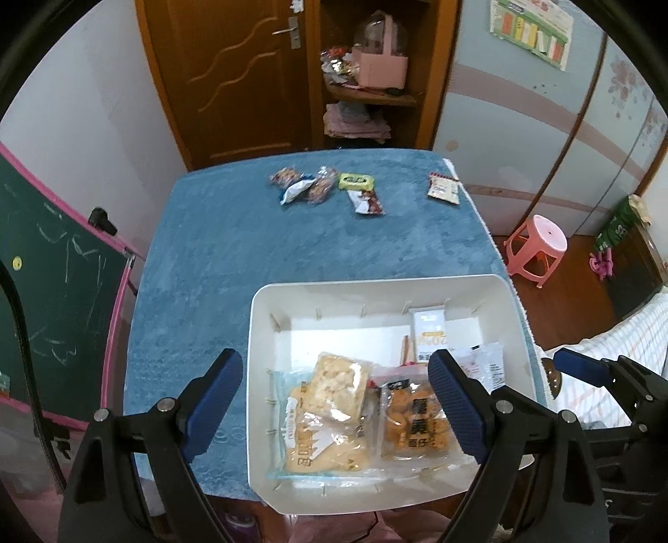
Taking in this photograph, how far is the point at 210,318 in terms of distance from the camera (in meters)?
0.35

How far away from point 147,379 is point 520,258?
1496 mm

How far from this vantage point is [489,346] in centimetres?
28.0

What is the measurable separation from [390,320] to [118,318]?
67.1cm

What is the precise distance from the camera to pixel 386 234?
0.42 metres

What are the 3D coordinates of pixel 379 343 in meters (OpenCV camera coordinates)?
(0.063, 0.080, 0.331)

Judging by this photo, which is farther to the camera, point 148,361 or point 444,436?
point 148,361

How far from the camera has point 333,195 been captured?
471 mm

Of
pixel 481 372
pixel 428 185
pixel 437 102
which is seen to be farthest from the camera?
pixel 437 102

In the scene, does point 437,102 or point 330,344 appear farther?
point 437,102

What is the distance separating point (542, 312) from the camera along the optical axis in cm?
105.9

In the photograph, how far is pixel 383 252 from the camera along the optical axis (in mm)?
403

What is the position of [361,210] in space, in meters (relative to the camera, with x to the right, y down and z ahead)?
(0.051, -0.126, 0.431)

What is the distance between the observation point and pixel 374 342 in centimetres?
33.2

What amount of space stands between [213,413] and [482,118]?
3.478 feet

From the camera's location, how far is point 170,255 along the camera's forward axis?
1.345 feet

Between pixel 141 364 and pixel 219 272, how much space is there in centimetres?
20.4

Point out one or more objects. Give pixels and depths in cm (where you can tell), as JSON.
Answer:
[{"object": "pink stool", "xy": [539, 247], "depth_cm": 94.3}, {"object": "orange pack", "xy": [413, 422], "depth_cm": 22.2}, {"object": "green pack", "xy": [356, 181], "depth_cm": 46.9}, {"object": "green chalkboard", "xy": [50, 293]}, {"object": "beige pack", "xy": [444, 189], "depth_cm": 46.8}, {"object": "blue-covered table", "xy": [234, 259], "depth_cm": 40.1}]
